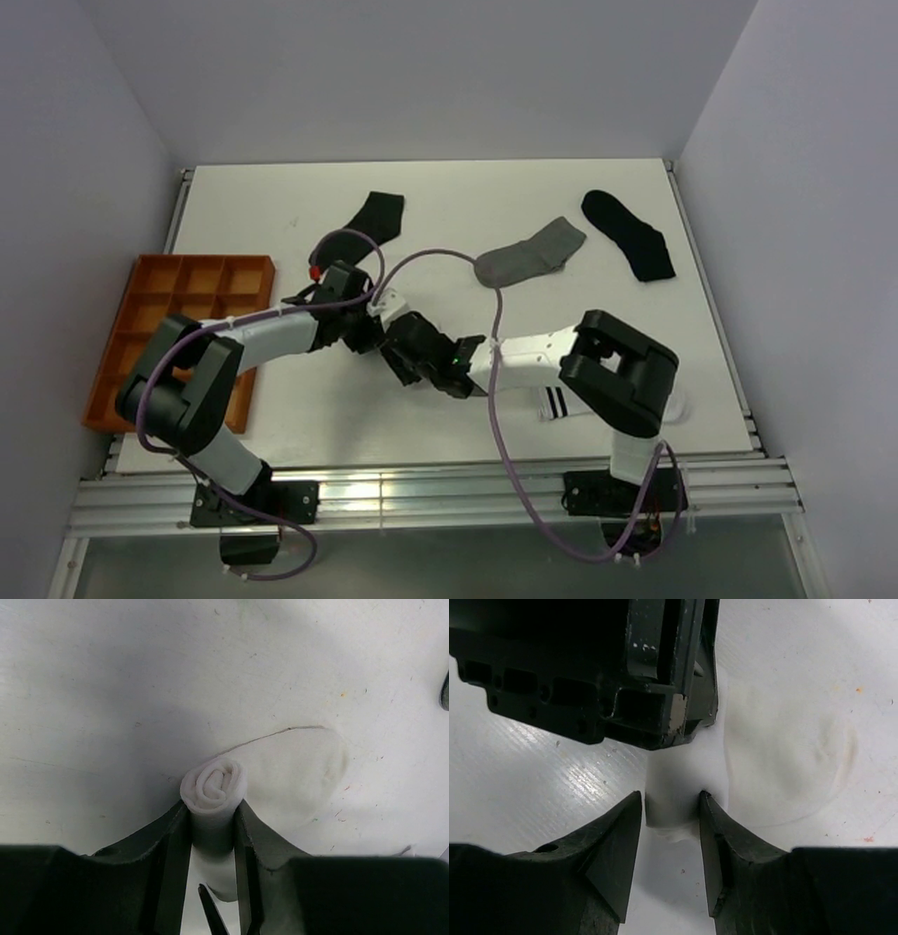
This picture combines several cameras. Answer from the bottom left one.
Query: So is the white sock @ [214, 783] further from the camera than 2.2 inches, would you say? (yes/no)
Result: yes
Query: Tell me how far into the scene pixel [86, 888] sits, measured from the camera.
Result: 3.8 centimeters
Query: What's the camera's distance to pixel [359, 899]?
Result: 3.1 centimeters
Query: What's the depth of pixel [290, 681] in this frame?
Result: 14.5 centimeters
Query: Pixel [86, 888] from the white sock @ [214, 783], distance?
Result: 10.3 centimeters
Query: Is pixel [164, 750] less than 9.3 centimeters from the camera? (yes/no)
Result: no
